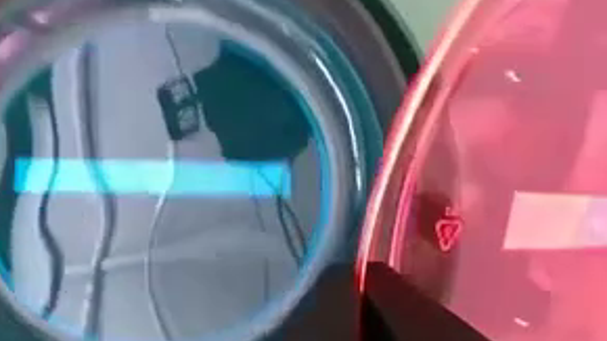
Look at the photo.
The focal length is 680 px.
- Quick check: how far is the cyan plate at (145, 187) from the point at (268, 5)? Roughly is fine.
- 8 cm
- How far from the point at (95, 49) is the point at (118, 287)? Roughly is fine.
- 9 cm
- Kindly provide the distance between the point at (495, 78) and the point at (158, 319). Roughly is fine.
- 13 cm
